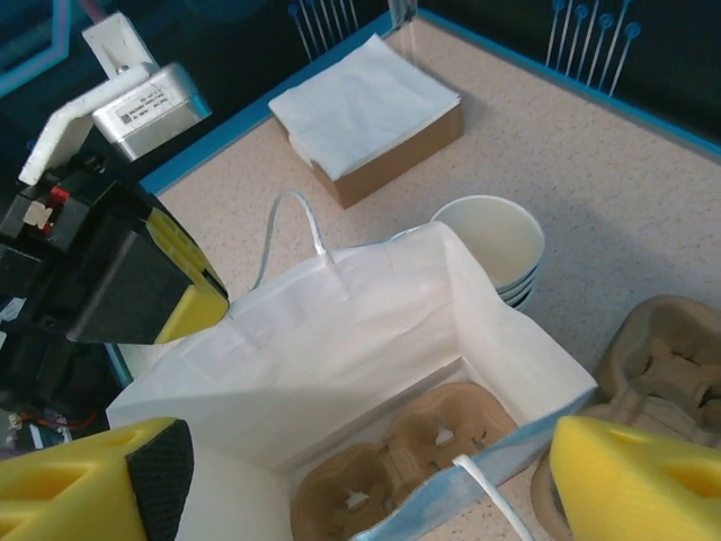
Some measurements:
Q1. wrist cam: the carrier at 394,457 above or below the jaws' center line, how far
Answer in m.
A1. down 0.243

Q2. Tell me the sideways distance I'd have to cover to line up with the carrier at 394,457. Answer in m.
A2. right 0.026

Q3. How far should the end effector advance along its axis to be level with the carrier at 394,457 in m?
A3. 0.209

